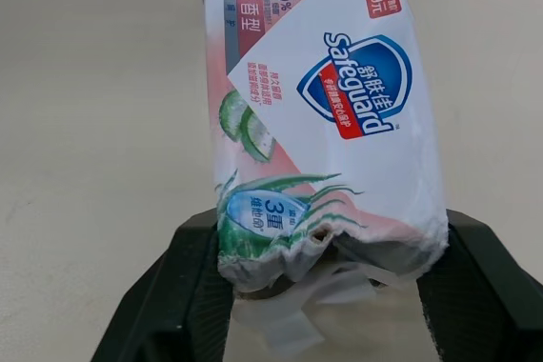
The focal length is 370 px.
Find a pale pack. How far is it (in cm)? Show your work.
Position in the image: (327, 158)
Endpoints: (212, 126), (431, 113)
Size in the image = √((431 - 212)² + (126 - 113)²) = 219 px
Physical size ≈ 5.1 cm
Depth = focal length × physical size / size in the image = 370 × 5.1 / 219 = 8.6 cm
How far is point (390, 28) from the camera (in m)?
0.097
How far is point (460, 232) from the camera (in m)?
0.072
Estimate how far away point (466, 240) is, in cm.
7.0
